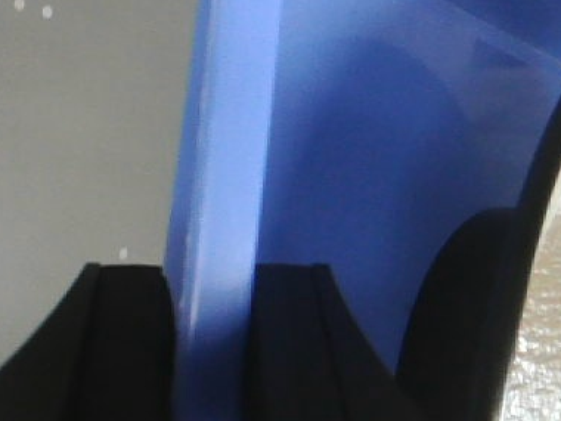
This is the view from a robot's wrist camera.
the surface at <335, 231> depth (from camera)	202 mm.
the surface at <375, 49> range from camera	205 mm.
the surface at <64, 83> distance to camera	1244 mm.
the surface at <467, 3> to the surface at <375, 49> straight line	38 mm.
